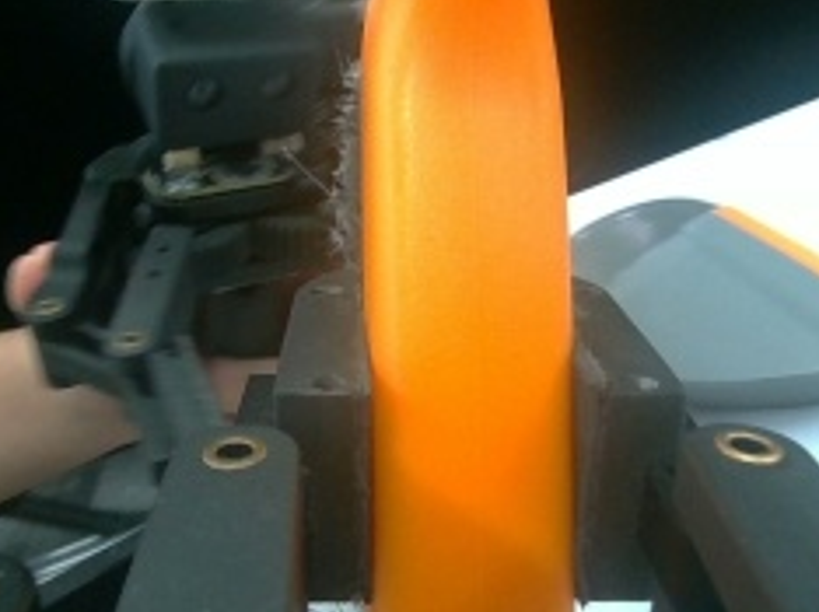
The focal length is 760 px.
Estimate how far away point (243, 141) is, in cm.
20.8
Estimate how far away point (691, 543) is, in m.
0.07
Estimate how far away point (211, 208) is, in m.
0.20
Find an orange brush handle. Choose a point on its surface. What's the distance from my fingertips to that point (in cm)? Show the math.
Where the fingertips would meet: pixel (451, 386), depth ≈ 11.2 cm
Orange brush handle: pixel (460, 99), depth ≈ 7.7 cm
Ahead = object depth − fingertip depth = 7.7 − 11.2 = -3.5 cm
Right of the fingertips ≈ -0.2 cm
Down from the fingertips ≈ -3.1 cm
Total distance = √(ahead² + right² + down²) = √((-3.5)² + (-0.2)² + (-3.1)²) = 4.7 cm
